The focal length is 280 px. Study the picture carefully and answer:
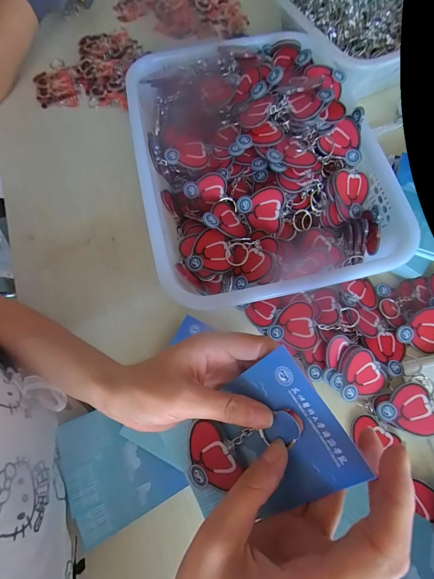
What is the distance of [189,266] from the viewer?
11.82 inches

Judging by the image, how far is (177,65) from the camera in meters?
0.366

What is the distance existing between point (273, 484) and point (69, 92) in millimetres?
593

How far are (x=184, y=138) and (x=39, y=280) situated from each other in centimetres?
25.1

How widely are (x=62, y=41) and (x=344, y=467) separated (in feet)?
2.689

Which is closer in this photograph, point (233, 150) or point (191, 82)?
point (233, 150)

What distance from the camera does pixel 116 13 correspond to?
0.519 meters

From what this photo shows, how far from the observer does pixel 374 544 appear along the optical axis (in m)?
0.116

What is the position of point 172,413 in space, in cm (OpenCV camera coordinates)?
(-2.7, 7.6, 16.9)

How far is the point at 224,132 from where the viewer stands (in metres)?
0.323

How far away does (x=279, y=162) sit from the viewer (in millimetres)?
300

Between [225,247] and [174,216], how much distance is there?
0.085 m

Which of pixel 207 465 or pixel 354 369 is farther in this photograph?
pixel 354 369

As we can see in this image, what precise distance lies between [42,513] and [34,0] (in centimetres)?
75.2

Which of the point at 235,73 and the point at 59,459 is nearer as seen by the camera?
the point at 59,459

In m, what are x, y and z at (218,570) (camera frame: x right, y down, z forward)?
(0.001, 0.133, 0.130)

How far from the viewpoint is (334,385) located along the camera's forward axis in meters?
0.290

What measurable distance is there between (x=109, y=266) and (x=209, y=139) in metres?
0.199

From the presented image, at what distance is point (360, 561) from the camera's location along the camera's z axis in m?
0.114

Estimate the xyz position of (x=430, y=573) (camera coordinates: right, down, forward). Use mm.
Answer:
(178, 236, 229)

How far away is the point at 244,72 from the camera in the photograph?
0.338m

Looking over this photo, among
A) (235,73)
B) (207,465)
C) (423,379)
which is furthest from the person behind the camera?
(235,73)

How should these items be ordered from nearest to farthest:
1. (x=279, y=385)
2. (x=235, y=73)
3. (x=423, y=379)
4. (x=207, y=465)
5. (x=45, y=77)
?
(x=279, y=385), (x=207, y=465), (x=423, y=379), (x=235, y=73), (x=45, y=77)
